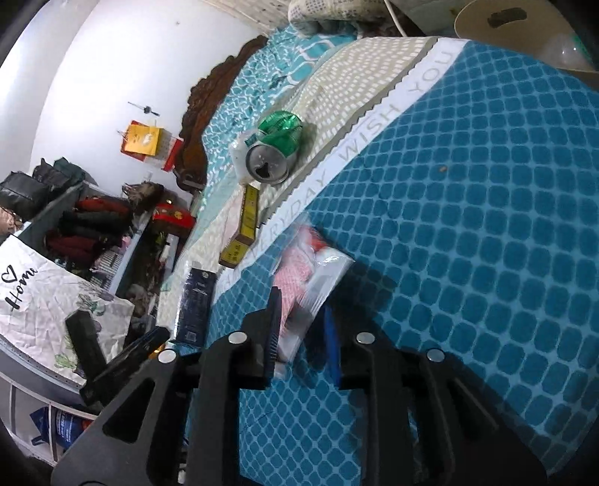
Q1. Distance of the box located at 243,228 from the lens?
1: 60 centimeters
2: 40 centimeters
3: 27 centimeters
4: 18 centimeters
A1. 3

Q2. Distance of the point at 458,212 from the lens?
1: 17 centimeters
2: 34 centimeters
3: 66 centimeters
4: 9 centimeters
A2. 4

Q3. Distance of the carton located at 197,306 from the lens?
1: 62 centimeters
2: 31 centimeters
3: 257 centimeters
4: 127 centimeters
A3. 2

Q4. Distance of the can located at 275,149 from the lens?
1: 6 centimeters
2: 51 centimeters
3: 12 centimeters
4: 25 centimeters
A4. 4

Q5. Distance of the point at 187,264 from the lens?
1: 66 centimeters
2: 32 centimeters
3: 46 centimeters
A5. 1

